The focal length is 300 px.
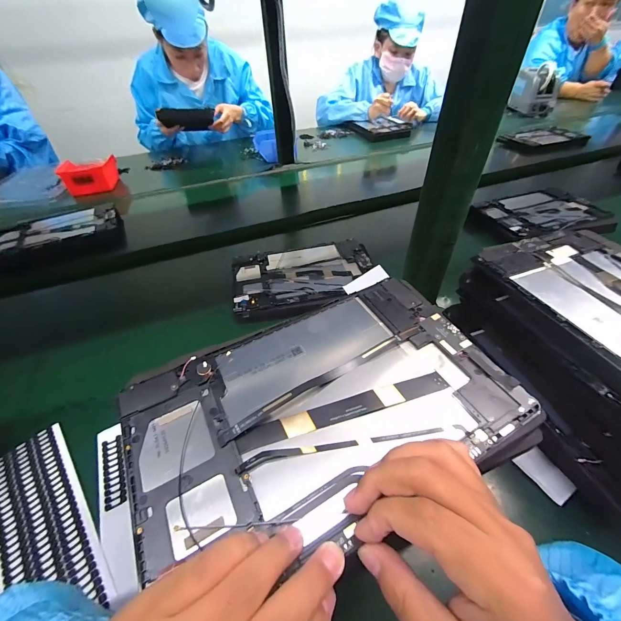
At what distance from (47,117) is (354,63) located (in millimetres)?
1636

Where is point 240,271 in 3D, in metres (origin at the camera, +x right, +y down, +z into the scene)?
(-0.124, -0.070, 0.532)

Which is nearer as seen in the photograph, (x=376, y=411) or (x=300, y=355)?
(x=376, y=411)

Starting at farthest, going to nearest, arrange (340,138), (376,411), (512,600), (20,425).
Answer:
1. (340,138)
2. (20,425)
3. (376,411)
4. (512,600)

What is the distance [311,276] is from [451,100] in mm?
300

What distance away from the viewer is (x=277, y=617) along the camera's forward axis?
0.11 metres

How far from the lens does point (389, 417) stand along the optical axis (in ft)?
0.63

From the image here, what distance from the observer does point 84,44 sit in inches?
61.72

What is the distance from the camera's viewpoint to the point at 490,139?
0.30 metres

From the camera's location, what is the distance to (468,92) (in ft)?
0.88

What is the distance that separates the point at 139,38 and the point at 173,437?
2385 millimetres

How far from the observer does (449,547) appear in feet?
0.39

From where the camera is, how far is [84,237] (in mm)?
650

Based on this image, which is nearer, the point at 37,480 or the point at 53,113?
the point at 37,480

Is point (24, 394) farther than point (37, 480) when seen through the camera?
Yes

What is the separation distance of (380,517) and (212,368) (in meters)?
0.14

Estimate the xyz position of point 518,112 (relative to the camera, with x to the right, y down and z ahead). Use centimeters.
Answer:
(84.5, -80.4, 121.5)

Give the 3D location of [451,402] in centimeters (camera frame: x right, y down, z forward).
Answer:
(9.3, 6.1, 19.6)

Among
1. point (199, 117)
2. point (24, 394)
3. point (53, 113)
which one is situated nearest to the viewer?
point (24, 394)

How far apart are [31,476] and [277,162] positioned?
903 mm

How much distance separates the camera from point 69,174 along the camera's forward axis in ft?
2.62

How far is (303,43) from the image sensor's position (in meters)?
1.23

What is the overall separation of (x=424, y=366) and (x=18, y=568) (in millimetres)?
384
